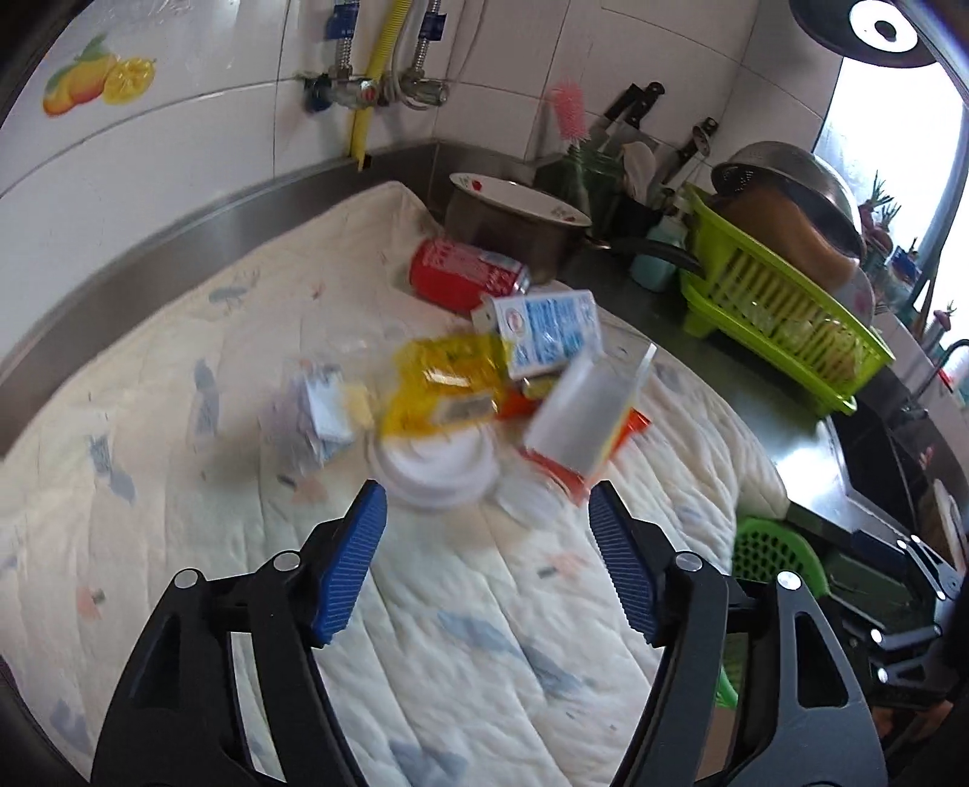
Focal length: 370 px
To make the white lid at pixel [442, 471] bump the bottle at pixel [651, 272] by a sideways shove, should the shove go leftward or rightward, as the camera sees it?
rightward
Looking through the back of a transparency of this image, is the white lid on the right or left of the bottle at pixel [651, 272]?
right
Suppose you list the objects from nearest to farthest relative to the camera. Is the white lid listed later than the bottle at pixel [651, 272]?
no
